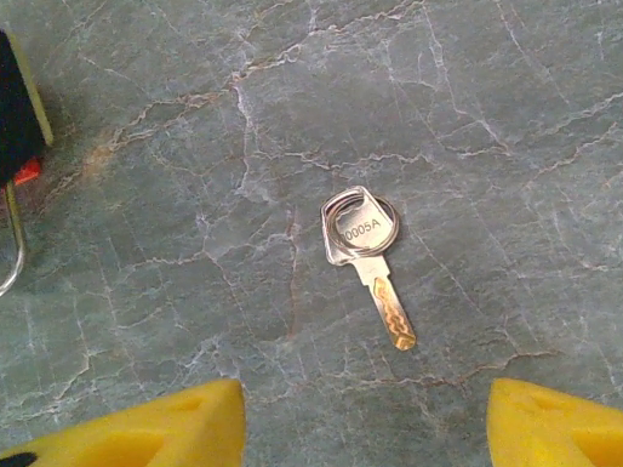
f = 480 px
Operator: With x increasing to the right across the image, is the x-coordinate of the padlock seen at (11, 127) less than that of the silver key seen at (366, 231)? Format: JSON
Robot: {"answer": "yes"}
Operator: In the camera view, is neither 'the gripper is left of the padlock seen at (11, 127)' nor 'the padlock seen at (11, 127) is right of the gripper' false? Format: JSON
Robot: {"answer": "no"}
